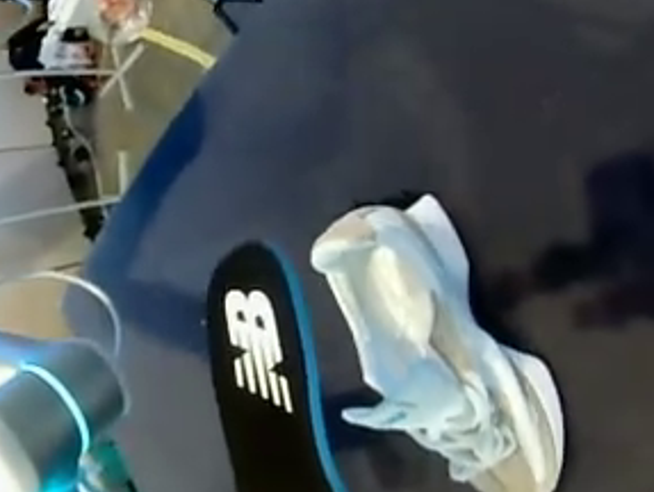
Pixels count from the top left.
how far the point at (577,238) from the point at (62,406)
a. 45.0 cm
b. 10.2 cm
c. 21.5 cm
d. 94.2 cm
a
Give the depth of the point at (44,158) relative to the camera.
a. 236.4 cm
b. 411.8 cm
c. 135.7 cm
a
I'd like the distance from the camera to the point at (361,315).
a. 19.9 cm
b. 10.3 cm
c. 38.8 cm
c
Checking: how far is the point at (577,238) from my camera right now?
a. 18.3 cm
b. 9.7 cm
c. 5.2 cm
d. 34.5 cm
d
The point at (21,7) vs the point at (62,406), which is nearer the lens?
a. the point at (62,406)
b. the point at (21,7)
a
